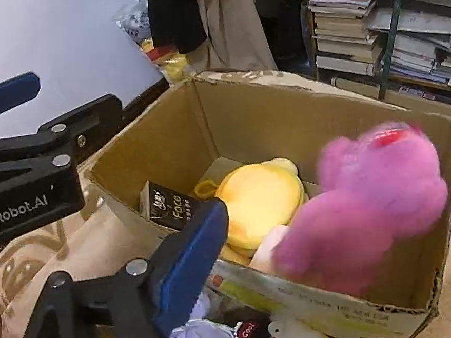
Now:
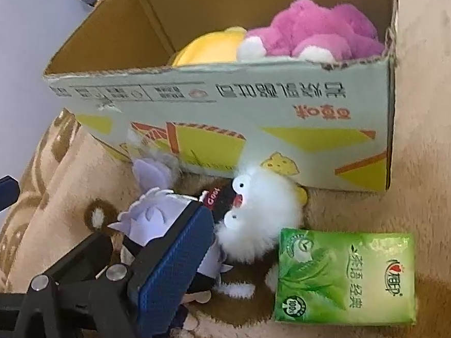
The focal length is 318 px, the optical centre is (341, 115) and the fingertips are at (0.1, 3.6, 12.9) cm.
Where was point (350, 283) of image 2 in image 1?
out of view
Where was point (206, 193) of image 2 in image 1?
[240, 324]
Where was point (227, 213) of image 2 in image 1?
out of view
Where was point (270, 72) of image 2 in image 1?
[330, 296]
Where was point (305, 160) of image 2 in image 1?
[336, 327]
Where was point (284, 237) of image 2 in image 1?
out of view
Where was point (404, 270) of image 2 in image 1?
out of view
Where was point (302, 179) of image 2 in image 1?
[330, 332]
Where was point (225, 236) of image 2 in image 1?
out of view
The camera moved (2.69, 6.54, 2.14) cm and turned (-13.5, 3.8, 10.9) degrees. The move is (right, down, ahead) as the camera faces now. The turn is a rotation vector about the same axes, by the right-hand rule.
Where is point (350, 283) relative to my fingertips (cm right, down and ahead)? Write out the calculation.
In image 1: out of view, so can't triangulate
Depth ≈ 14.5 cm
Right of the camera ≈ 0.5 cm
Down from the camera ≈ 8.5 cm
Offset = (right, down, depth) - fingertips = (0.5, 8.5, 14.5) - (0.1, 3.6, 12.9) = (0.4, 4.9, 1.6) cm
Would closing now pinch that exact spot? no
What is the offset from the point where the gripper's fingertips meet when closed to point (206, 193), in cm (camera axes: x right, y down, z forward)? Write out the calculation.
In image 1: (240, 324)
Lens distortion: noticeable, but triangulation still works here
Corrected for the turn = (240, 324) rotated by (13.5, -3.8, -10.9) degrees = (261, 247)
Disparity in x = 261 - 206 = 55 px
Pixels from centre = 261 - 341 = -80 px
Depth = (focal length · move right - pixels from centre · move ahead) / disparity = (318 · 2.69 - (-80) · 2.14) / 55 = (855.42 - (-171.2)) / 55 = 1026.62 / 55 = 18.7 cm
Right of the camera ≈ -8.7 cm
Down from the camera ≈ 5.0 cm
Offset = (right, down, depth) - fingertips = (-8.7, 5.0, 18.7) - (0.1, 3.6, 12.9) = (-8.8, 1.4, 5.8) cm
Would closing now pinch that exact spot? no
